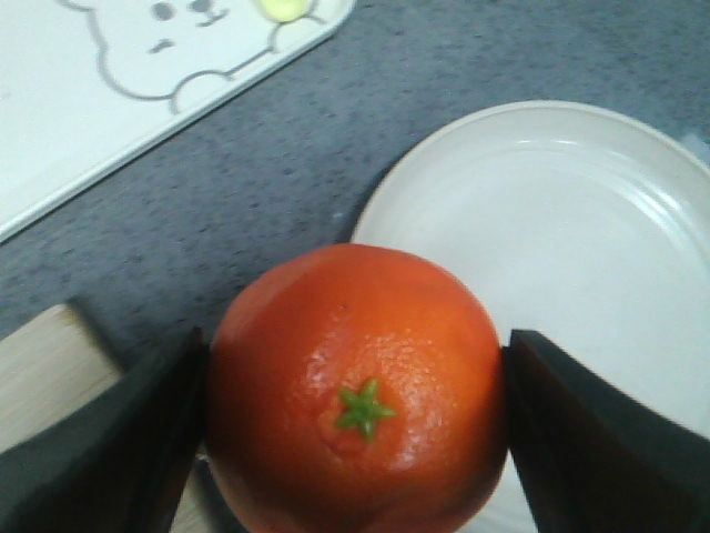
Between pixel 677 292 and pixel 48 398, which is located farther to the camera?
pixel 677 292

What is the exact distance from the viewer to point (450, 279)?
117 millimetres

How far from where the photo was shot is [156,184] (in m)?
0.238

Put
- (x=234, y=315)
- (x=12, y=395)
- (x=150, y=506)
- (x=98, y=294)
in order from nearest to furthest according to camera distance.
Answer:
1. (x=150, y=506)
2. (x=234, y=315)
3. (x=12, y=395)
4. (x=98, y=294)

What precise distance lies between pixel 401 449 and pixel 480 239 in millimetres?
173

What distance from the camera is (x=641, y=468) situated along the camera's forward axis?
0.223ft

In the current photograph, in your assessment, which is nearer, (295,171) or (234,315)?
(234,315)

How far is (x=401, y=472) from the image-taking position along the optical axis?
90 mm

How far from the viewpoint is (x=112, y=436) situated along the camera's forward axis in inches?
2.93

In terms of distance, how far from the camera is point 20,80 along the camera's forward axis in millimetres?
240

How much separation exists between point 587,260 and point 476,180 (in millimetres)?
64

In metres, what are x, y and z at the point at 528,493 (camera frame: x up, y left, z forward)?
(-0.047, -0.032, 0.102)

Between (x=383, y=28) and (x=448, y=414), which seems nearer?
(x=448, y=414)

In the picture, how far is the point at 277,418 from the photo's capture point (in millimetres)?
93

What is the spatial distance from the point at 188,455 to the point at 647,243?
0.236 meters

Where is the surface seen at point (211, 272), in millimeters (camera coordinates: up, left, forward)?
(-13, 61, 229)

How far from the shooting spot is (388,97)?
271mm

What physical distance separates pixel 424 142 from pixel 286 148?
0.213 feet

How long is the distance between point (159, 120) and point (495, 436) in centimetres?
20.2

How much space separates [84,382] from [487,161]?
189 mm

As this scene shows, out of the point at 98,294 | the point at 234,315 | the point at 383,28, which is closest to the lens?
the point at 234,315

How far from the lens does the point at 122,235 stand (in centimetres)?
22.8

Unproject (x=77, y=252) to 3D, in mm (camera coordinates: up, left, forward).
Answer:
(-4, 113, 223)
